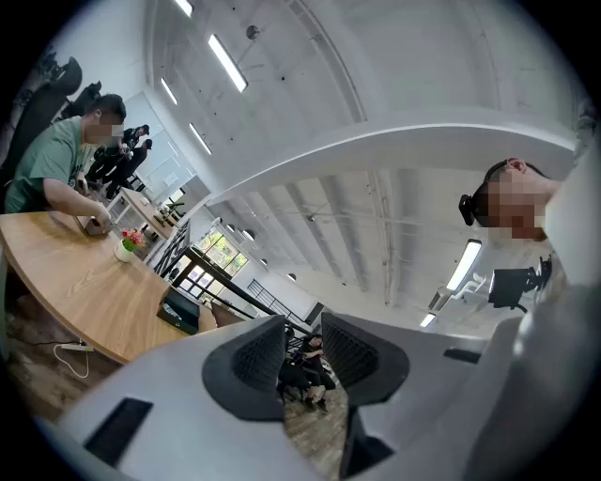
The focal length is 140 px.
Guess how far the spot at pixel [310, 116] is from the lens. [centimeters]
204 cm
Guess how far the spot at pixel [295, 254] is from the lens. [centimeters]
703 cm
Guess how far the spot at pixel [271, 133] is from the lens. [centimeters]
283 cm
Guess how far the spot at pixel [247, 145] is from the lens. [centimeters]
358 cm
Guess how far the spot at pixel [233, 135] is from the lens. [centimeters]
355 cm
